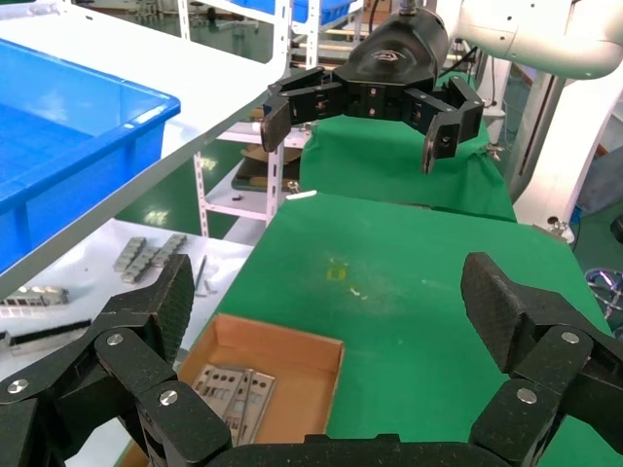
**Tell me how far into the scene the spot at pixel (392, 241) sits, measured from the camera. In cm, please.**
85.4

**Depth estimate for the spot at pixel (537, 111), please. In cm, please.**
176.2

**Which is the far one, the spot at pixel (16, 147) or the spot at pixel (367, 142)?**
spot at pixel (367, 142)

